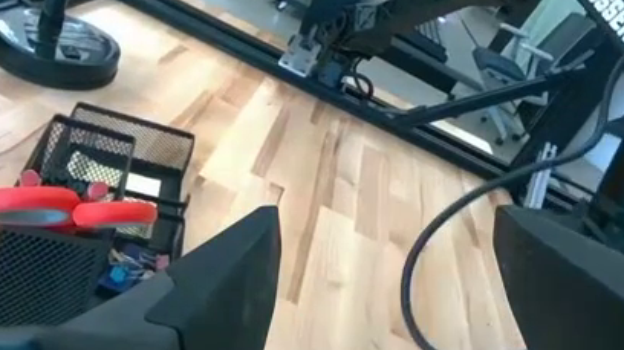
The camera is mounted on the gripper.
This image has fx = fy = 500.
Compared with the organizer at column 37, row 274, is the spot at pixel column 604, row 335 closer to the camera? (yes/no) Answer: yes
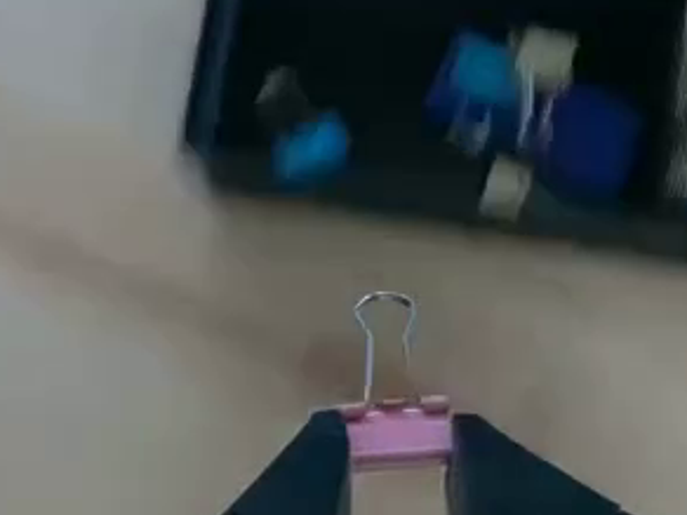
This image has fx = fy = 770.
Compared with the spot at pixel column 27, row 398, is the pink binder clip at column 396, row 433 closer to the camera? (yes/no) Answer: yes
